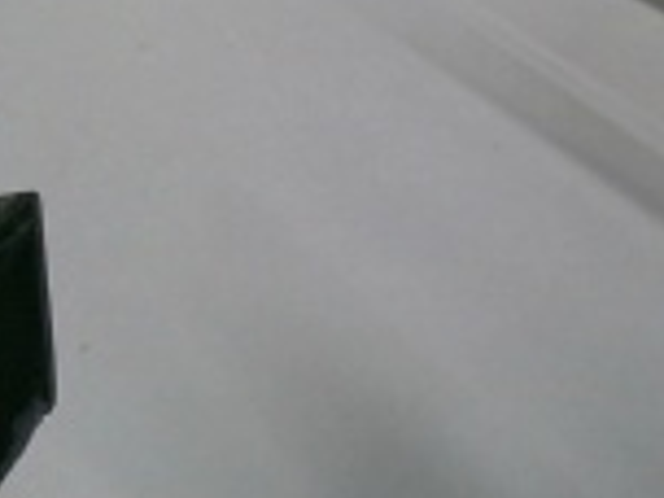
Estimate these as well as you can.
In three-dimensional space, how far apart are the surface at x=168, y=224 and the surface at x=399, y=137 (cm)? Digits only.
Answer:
4.9
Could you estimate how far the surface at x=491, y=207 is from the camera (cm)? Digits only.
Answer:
17.1
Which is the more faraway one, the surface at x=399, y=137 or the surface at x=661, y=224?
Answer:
surface at x=399, y=137
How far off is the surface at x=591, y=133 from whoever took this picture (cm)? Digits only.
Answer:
17.3
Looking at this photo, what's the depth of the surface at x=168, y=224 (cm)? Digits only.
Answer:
19.3
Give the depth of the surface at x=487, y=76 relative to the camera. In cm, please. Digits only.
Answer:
18.8
